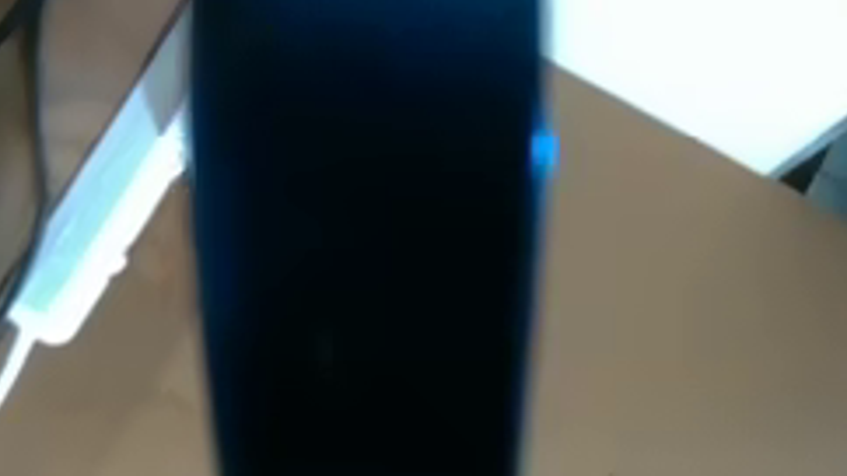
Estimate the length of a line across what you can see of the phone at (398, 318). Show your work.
True size ≈ 1.3 cm
Edges: (204, 318), (530, 318)
Apparent size = 530 − 204 = 326 px
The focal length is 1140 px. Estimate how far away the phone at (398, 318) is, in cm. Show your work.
Depth = focal length × true size / apparent size = 1140 × 1.3 / 326 = 4.5 cm
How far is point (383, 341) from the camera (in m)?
0.047
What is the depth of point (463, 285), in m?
0.046
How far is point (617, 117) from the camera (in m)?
0.966
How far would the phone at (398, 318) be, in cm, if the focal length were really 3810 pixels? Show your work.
Depth = focal length × true size / apparent size = 3810 × 1.3 / 326 = 15.2 cm
